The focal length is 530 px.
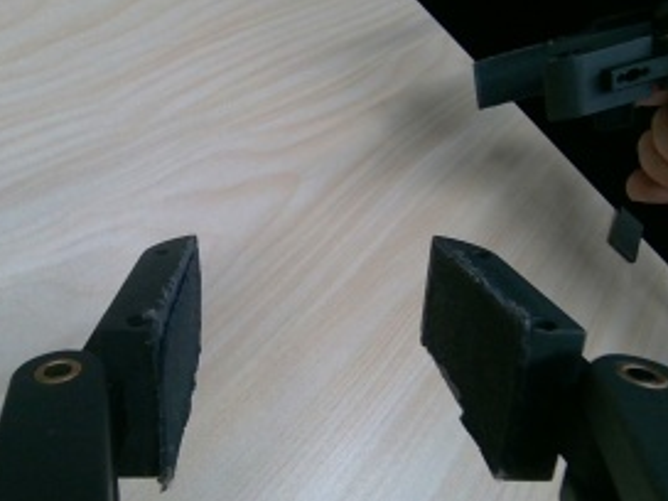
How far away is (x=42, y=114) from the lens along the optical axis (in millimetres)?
192

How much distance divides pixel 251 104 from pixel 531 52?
14.1 cm

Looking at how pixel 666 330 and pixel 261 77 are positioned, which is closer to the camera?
pixel 261 77

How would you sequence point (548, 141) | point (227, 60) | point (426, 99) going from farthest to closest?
point (548, 141) → point (426, 99) → point (227, 60)

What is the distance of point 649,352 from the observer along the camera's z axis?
0.326 meters

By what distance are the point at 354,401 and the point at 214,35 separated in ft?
0.619

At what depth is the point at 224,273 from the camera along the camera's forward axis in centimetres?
20.3

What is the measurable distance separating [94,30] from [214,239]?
11.2 centimetres

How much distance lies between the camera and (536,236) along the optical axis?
324 millimetres

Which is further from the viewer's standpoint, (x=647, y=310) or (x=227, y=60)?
(x=647, y=310)

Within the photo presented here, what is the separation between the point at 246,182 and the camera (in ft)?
0.753

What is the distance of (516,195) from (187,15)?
0.703 ft

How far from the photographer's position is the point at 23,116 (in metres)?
0.187

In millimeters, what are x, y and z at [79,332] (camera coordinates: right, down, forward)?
(-82, 27, 164)

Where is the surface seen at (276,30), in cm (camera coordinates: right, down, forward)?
(-3.2, -12.2, 29.1)

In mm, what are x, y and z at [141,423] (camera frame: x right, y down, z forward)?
(-28, 25, 74)

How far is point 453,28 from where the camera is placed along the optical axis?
44.7 centimetres

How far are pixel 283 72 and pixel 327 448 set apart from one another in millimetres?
186

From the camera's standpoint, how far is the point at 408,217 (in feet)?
0.900

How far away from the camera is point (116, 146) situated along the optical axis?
0.667ft

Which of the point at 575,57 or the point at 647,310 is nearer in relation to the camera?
the point at 575,57

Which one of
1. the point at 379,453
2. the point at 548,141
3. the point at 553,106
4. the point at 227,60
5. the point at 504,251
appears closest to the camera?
the point at 379,453

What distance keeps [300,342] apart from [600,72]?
0.156 meters
